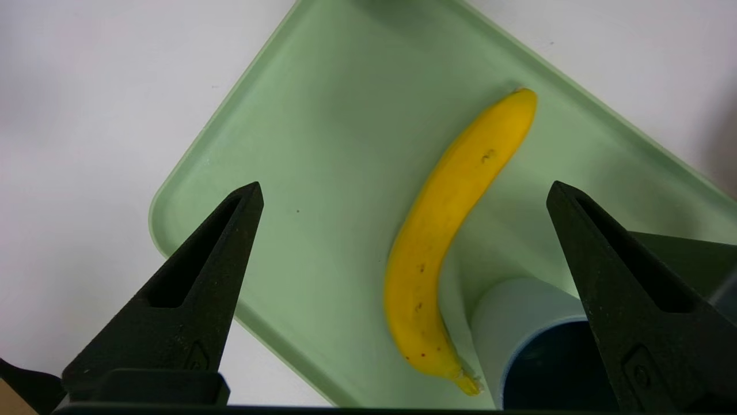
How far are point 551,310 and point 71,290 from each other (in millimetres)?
341

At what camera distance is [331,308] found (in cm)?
26.6

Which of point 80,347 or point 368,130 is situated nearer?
point 368,130

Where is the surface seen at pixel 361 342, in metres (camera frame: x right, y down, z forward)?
(-0.007, 0.093, 0.264)

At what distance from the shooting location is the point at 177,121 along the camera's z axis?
0.281 meters

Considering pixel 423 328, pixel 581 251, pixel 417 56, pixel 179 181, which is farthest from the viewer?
pixel 179 181

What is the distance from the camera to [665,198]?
24.0cm

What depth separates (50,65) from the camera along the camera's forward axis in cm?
29.2

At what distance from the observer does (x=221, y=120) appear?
27.1 centimetres

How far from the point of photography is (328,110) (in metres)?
0.265

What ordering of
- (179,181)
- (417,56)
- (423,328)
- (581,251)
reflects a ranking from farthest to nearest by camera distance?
(179,181)
(417,56)
(423,328)
(581,251)

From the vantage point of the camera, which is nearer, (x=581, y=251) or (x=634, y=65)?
(x=581, y=251)

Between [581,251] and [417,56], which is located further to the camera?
[417,56]

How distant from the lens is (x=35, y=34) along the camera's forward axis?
0.293 meters

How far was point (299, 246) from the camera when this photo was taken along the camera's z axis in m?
0.268

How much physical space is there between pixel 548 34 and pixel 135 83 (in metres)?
0.303

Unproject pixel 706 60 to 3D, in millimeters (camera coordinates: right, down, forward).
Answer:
(215, -96, 238)

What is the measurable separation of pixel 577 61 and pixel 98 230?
14.59 inches

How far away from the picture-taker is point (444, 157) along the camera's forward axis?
0.229 m

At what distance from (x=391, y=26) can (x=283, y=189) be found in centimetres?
13.7

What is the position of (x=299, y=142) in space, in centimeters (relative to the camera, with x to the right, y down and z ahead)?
(-5.1, -4.9, 26.8)

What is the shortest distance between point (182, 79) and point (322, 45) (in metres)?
0.110

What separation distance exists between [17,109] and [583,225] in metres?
0.400
